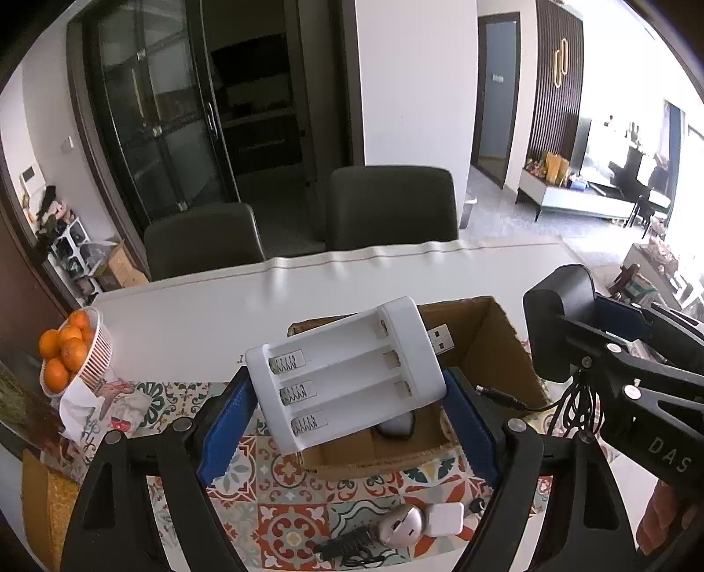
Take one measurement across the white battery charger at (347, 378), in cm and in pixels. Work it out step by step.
Real size ~ 4.7 cm
Edge pixels: (328, 323), (364, 428)
Size in pixels = sqrt((364 - 328)**2 + (428 - 323)**2) = 111 px
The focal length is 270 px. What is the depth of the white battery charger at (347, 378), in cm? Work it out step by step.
Distance = focal length * real size / size in pixels = 270 * 4.7 / 111 = 11.4 cm
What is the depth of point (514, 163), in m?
2.157
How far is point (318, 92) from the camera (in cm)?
111.5
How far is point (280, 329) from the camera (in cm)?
47.1
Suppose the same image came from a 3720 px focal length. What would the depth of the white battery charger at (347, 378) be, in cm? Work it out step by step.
Distance = focal length * real size / size in pixels = 3720 * 4.7 / 111 = 157.5 cm
